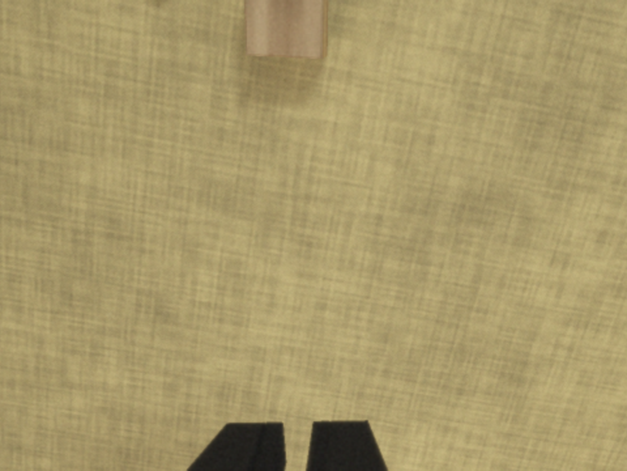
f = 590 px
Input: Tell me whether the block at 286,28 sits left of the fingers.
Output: yes
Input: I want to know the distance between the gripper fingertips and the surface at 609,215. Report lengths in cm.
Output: about 15.5 cm
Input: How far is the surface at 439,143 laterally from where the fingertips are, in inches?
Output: right 1.2 in
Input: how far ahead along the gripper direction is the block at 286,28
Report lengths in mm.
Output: about 105 mm
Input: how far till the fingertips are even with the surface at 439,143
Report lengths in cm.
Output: about 12.6 cm
